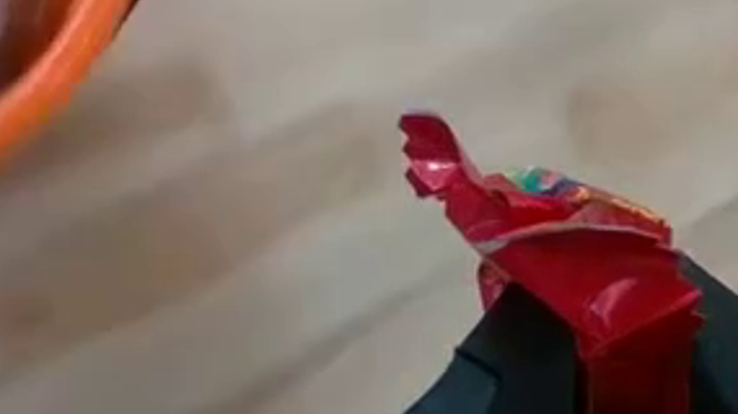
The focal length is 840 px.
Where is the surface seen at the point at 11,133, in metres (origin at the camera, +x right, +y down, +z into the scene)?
(-0.084, -0.018, 0.219)

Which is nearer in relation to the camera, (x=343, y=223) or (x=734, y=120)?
(x=343, y=223)

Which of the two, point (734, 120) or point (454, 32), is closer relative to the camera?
point (454, 32)

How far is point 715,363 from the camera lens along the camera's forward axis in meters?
0.071

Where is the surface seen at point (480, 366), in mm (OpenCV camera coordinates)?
(10, 14, 73)

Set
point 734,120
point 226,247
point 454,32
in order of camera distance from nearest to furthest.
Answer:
1. point 226,247
2. point 454,32
3. point 734,120

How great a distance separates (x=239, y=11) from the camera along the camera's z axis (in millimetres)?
362

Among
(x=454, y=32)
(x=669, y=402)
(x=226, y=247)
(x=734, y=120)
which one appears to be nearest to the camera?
(x=669, y=402)

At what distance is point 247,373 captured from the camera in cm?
36.3

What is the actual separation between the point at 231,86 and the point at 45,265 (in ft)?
0.317

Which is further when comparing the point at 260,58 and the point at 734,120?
the point at 734,120

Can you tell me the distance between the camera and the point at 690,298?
0.083 meters

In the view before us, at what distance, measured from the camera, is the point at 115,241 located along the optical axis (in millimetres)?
351

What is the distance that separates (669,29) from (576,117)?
0.243 feet

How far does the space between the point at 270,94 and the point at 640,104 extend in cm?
18.2

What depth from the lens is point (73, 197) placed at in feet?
1.141

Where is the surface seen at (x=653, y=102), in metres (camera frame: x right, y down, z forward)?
(0.145, -0.053, 0.410)

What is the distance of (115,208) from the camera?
0.351 m

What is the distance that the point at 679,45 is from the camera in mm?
414

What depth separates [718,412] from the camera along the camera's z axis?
0.208 ft

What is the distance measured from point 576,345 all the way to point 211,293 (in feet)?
0.965

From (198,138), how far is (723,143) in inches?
10.34

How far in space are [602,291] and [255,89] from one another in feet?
0.957
